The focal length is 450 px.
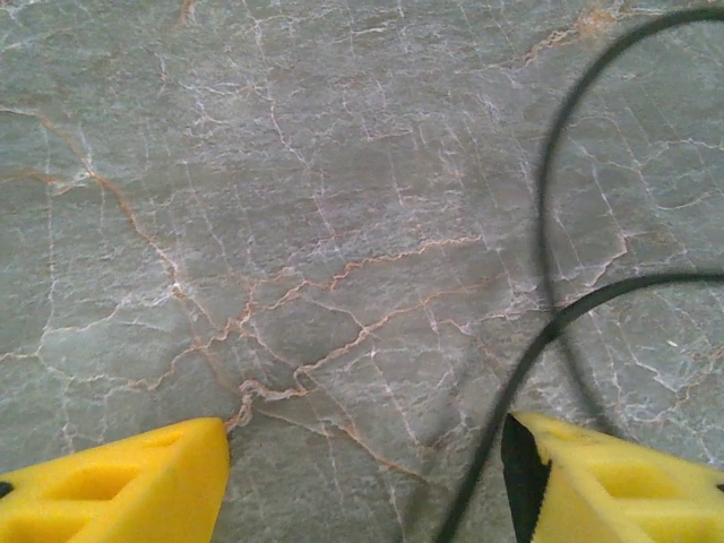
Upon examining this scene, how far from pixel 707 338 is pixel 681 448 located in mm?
30

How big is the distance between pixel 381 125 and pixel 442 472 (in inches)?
3.48

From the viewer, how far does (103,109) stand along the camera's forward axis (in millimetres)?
111

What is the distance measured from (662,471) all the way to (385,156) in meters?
0.09

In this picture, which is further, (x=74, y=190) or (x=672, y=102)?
(x=672, y=102)

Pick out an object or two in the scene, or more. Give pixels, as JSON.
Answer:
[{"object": "black cable", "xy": [543, 339]}]

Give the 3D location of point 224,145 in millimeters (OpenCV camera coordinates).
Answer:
(-34, -32, 113)

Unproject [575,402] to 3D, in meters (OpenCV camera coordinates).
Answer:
(0.053, 0.032, 0.108)

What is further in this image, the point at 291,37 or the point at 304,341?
the point at 291,37

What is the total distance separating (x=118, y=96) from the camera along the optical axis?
0.11 meters

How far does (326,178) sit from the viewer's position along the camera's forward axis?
11.4 cm

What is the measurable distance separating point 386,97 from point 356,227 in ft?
0.13

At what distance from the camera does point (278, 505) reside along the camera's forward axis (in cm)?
9.4

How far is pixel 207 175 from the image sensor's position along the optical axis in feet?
0.36

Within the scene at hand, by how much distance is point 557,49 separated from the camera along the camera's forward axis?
0.14 m

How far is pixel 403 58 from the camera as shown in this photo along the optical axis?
127mm

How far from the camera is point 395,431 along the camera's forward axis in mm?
101
